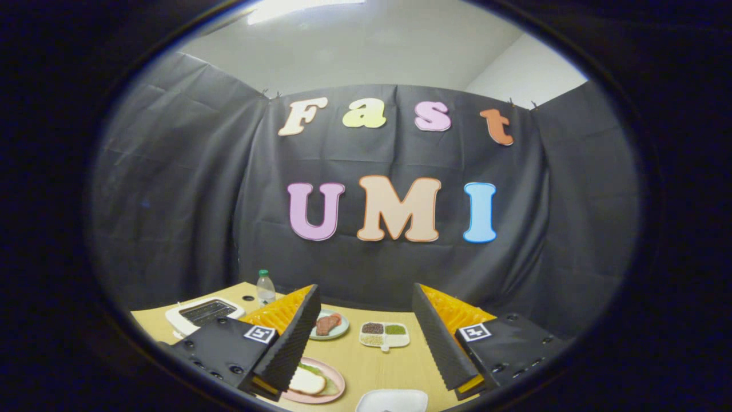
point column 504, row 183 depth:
710 mm
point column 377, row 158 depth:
788 mm
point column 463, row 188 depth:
737 mm
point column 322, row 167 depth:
815 mm
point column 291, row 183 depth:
829 mm
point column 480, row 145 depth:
737 mm
